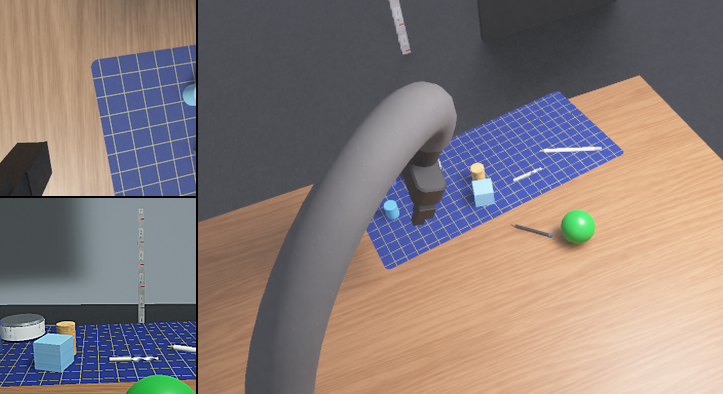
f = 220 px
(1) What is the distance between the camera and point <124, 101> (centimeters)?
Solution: 28.5 cm
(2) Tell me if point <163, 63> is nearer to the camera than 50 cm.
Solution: Yep
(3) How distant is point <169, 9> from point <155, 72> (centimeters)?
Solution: 8.8 cm
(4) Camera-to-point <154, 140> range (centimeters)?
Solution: 28.3 cm
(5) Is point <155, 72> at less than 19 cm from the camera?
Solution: Nope
